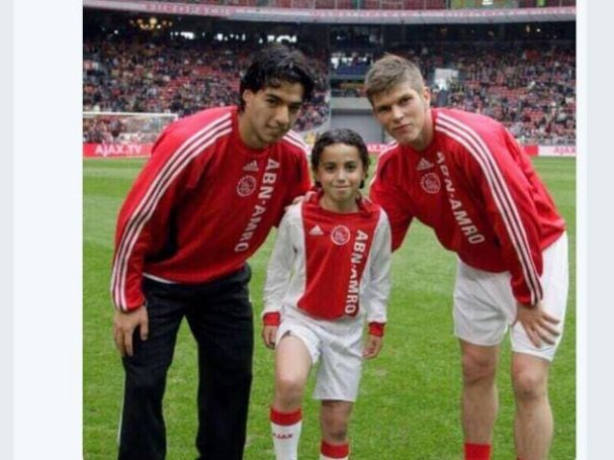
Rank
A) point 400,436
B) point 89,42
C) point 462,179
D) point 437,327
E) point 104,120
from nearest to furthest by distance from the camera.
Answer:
point 462,179 → point 400,436 → point 437,327 → point 104,120 → point 89,42

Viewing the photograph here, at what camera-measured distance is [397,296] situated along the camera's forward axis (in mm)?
8719

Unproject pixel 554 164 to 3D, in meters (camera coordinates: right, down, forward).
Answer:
(8.31, -2.21, 28.95)

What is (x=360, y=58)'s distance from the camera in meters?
47.8

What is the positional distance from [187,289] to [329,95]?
138 ft

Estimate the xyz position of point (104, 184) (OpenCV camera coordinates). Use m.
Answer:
(-4.47, -1.01, 19.38)

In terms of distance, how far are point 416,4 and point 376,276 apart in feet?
147

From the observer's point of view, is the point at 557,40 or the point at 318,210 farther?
the point at 557,40

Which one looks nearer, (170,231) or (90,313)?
(170,231)

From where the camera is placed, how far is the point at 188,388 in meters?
5.83

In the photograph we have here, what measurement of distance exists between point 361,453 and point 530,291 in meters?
1.49

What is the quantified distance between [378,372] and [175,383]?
143 cm

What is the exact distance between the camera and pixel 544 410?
3869 mm

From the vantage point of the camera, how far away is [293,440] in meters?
3.95

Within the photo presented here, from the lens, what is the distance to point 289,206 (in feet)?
13.1

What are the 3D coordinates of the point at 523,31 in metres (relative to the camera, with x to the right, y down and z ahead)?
(11.84, -10.85, 47.26)

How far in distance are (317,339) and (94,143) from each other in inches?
1112

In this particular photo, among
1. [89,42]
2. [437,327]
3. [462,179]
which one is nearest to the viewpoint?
[462,179]

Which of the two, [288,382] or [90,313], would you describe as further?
[90,313]

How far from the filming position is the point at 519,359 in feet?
12.8

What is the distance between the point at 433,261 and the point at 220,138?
7.37 m

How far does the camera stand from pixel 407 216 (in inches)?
169

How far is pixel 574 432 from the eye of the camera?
16.1 feet
